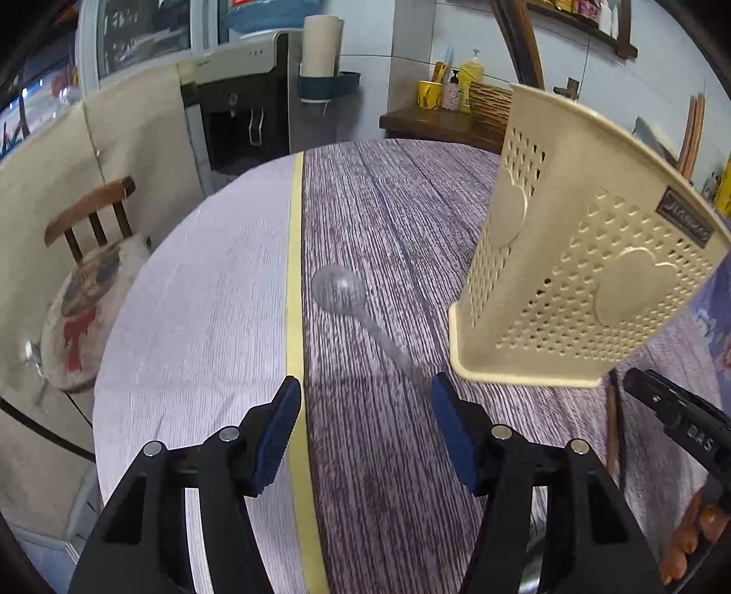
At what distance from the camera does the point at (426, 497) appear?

approx. 11.6 centimeters

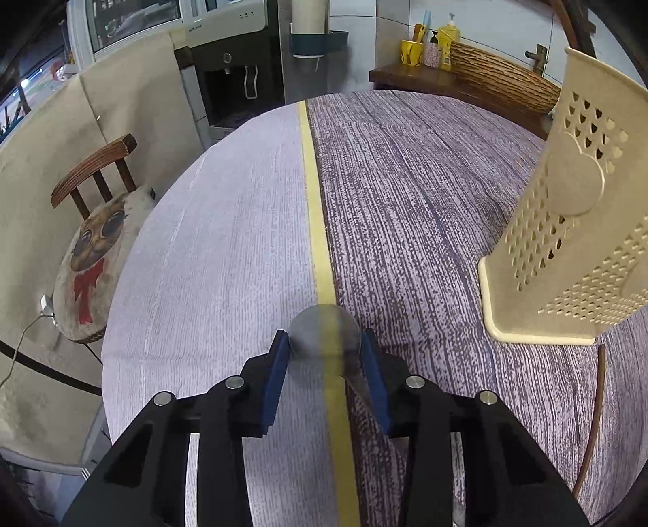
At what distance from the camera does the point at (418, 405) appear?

approx. 6.5 centimeters

